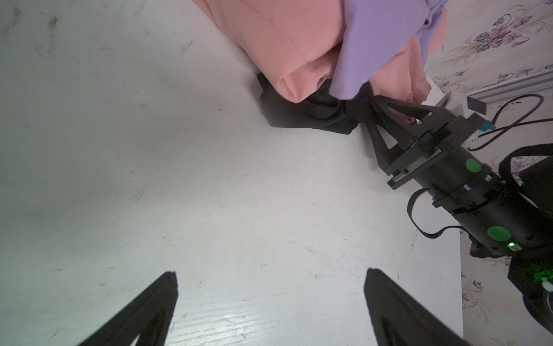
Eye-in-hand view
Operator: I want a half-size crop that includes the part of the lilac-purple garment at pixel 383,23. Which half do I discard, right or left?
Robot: left
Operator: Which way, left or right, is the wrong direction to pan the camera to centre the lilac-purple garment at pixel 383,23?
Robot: left
